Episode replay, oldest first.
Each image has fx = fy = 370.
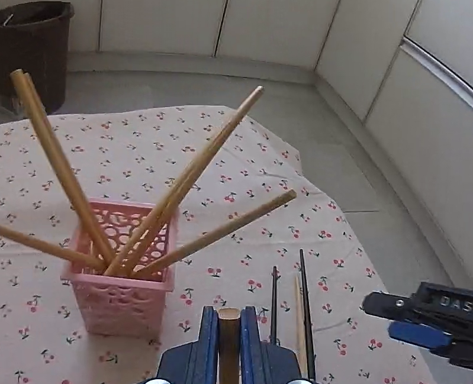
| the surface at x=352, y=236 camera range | 46.0 cm |
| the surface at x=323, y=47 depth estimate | 130.1 cm |
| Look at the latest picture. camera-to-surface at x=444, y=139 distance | 79.3 cm |
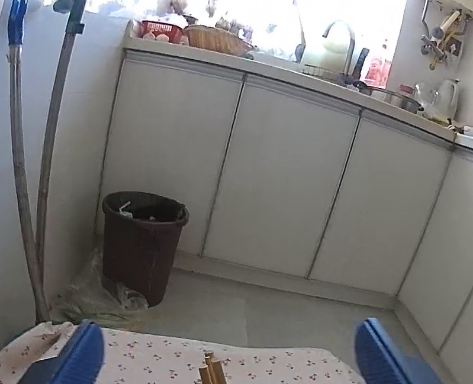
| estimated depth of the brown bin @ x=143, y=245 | 96.4 cm |
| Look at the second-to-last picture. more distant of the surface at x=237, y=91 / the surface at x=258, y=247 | the surface at x=237, y=91 |
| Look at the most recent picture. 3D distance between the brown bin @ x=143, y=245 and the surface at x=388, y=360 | 92.7 cm |
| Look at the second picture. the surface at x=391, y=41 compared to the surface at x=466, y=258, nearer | the surface at x=466, y=258 |
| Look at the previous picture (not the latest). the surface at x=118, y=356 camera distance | 27.8 cm |
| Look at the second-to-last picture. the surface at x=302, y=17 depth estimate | 119.6 cm |
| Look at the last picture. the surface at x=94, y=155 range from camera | 108.1 cm |
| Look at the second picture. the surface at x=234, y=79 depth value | 112.9 cm |
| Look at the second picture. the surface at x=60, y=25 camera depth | 63.4 cm |
